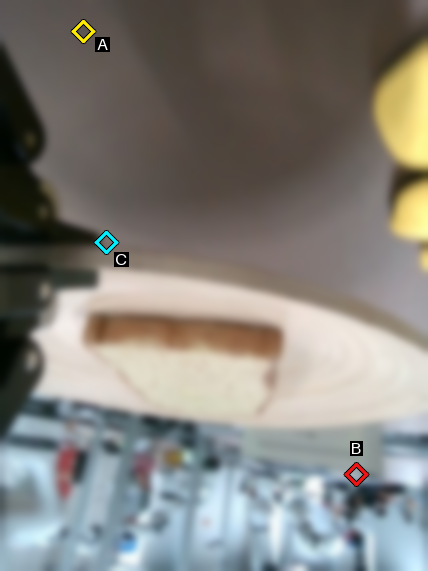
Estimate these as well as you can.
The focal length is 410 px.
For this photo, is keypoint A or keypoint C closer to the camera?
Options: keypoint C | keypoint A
keypoint A

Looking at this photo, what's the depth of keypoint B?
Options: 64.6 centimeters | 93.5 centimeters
64.6 centimeters

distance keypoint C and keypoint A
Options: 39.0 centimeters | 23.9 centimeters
23.9 centimeters

